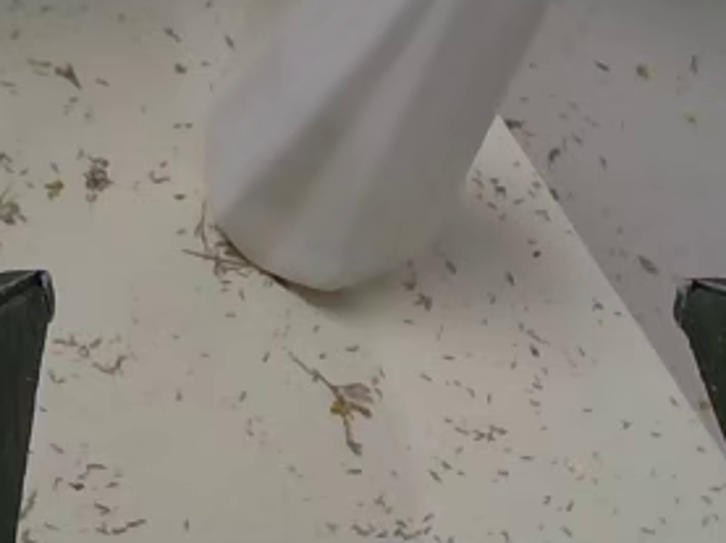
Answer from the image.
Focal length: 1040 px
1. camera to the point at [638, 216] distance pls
407 mm
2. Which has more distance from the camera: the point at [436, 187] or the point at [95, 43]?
The point at [95, 43]
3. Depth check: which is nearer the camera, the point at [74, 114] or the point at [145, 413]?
The point at [145, 413]
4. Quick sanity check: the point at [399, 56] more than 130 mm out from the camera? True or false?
True
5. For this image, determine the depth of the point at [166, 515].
260 mm
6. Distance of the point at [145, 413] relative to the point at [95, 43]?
135 mm
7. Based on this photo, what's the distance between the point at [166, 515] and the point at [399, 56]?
127 mm
